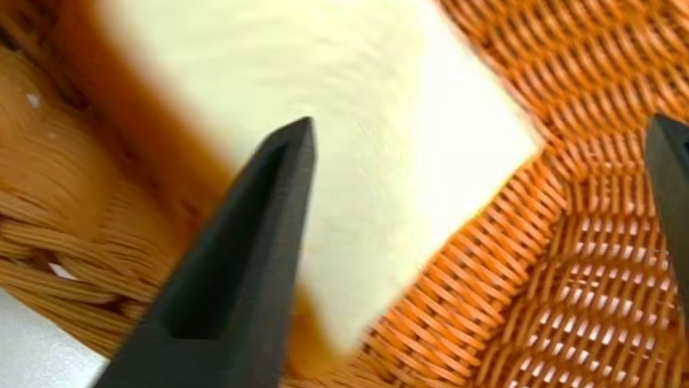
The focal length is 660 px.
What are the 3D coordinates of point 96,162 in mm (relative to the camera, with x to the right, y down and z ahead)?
(-61, -8, 171)

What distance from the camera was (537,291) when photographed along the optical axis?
276mm

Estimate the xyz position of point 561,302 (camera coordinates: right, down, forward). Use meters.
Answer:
(0.091, 0.045, 0.266)

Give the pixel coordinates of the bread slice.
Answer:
(294,51)

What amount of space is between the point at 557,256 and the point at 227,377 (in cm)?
23.0

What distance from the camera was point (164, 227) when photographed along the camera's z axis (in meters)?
0.176

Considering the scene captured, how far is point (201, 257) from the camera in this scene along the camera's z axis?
0.092 meters

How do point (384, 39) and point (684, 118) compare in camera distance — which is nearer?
point (384, 39)

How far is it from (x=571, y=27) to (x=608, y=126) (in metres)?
0.051

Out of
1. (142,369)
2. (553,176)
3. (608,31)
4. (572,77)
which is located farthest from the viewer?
(553,176)

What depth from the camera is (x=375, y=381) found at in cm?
23.4

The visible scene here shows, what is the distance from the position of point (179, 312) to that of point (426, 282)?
18.0 centimetres

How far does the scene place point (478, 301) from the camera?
0.269 m

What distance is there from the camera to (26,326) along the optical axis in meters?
0.191

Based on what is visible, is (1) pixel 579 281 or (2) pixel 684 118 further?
(1) pixel 579 281

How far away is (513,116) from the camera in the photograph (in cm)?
25.9

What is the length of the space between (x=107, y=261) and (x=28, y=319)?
90 millimetres

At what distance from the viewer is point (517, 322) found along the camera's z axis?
0.272 meters
